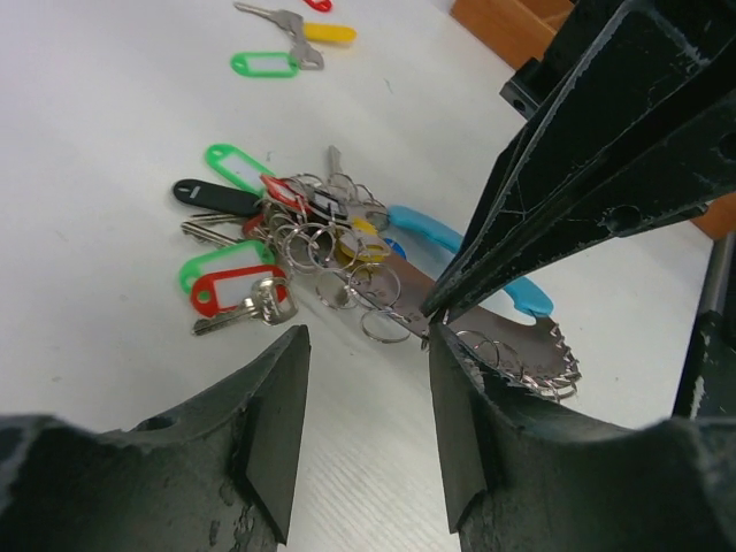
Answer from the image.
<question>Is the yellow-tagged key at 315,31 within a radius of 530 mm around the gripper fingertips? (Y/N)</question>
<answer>Y.</answer>
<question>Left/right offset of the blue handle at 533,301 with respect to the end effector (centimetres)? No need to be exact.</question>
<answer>9 cm right.</answer>
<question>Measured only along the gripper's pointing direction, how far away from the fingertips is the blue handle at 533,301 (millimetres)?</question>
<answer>65 mm.</answer>
